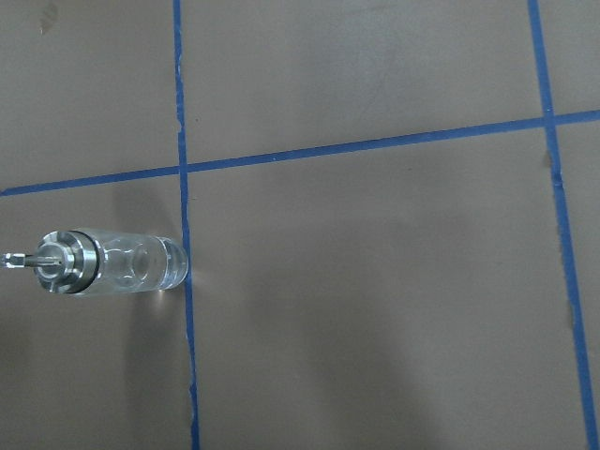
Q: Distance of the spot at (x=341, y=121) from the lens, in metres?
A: 0.483
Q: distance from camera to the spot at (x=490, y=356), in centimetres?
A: 43.2
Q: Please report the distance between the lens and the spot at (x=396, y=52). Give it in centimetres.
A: 47.6
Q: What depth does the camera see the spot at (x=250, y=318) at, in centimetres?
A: 48.8
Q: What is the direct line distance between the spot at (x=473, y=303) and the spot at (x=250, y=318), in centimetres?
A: 23.8
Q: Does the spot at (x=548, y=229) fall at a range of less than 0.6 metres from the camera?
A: yes
